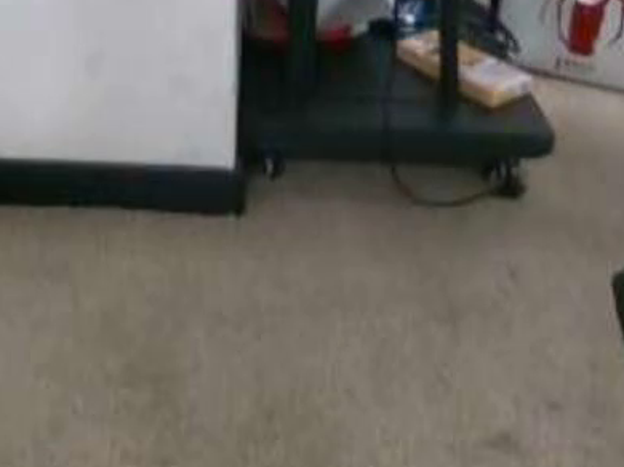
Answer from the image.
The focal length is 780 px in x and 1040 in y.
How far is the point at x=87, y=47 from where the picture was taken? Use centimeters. 87
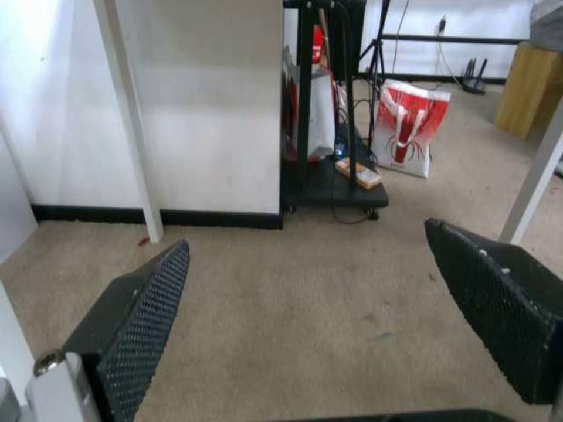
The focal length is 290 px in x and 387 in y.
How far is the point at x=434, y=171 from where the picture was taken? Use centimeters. 139
